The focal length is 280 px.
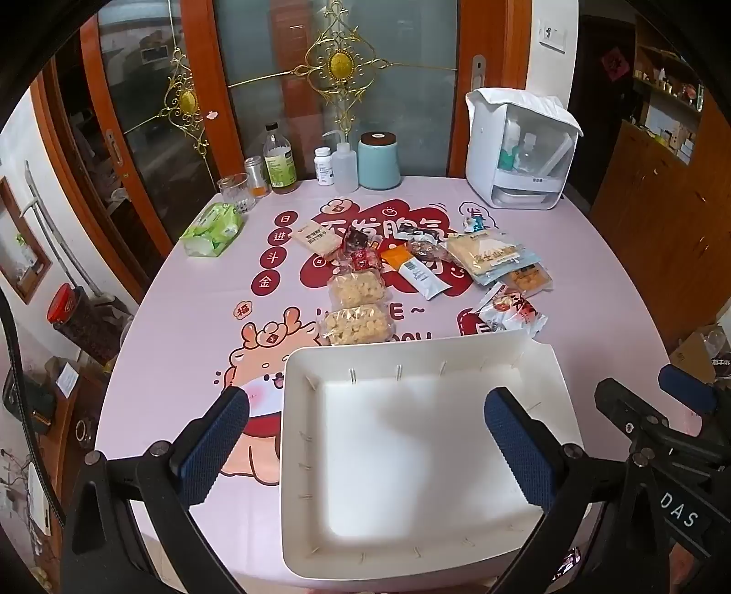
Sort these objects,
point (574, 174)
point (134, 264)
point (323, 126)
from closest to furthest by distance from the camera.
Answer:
point (323, 126), point (134, 264), point (574, 174)

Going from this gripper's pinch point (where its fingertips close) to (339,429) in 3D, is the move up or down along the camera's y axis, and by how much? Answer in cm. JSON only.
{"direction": "down", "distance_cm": 11.2}

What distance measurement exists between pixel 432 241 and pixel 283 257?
0.284 m

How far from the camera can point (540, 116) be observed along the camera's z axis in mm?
417

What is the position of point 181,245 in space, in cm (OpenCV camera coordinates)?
(-45.1, -16.0, 58.0)

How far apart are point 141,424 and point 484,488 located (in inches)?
19.67

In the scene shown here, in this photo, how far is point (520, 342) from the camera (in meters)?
0.319

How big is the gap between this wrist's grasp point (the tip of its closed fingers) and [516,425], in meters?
0.073

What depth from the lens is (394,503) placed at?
0.264 meters

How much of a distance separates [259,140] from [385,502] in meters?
0.847

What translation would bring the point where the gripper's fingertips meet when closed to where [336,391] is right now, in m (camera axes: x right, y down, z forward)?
(-0.034, 0.071, 0.222)

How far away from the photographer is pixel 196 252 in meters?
0.534

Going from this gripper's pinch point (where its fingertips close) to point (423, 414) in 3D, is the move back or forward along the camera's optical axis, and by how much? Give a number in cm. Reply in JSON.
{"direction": "forward", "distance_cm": 19.9}

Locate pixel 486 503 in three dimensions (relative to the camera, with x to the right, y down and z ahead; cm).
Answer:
(14.6, 22.8, 25.1)

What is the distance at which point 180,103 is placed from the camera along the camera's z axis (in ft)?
1.682

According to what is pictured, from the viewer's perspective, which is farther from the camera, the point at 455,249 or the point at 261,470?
the point at 455,249

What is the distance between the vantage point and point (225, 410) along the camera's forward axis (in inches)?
3.51

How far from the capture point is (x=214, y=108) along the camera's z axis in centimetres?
52.3

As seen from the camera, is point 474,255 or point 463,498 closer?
point 463,498

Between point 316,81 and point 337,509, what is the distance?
0.836 metres

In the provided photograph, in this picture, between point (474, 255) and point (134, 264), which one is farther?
point (134, 264)

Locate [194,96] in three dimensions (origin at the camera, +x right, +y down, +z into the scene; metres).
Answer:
(-0.470, -0.596, 0.507)

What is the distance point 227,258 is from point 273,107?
430 millimetres

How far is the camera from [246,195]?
2.054 feet

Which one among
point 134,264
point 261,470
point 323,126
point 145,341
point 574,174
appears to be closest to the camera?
point 261,470

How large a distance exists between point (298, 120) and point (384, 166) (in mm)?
272

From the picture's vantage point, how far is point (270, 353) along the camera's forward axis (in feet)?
1.289
